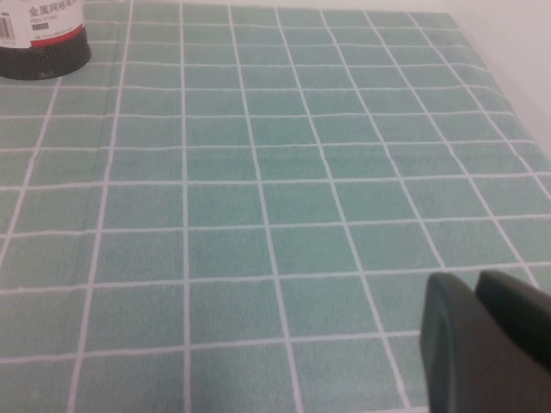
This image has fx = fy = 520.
Question: Determine whether the spot at column 411, row 257 or the spot at column 126, row 114 is closer to the camera.
Answer: the spot at column 411, row 257

Question: Tell me: the spot at column 203, row 191 or the spot at column 108, row 261, which is nearer the camera?
Answer: the spot at column 108, row 261

Question: Note to self: check how much farther the spot at column 40, row 158 is from the camera than the spot at column 97, row 242.
Answer: approx. 2 in

Question: How far from the camera would you say the spot at column 505, row 114 is?
Answer: approx. 19 in

Question: Please compute the straight-line distance between the spot at column 411, row 257 and the spot at column 505, row 114.
Answer: approx. 9 in

Question: In three-dimensional space, how far apart are the spot at column 40, row 158 and the spot at column 108, row 261?
Answer: approx. 4 in

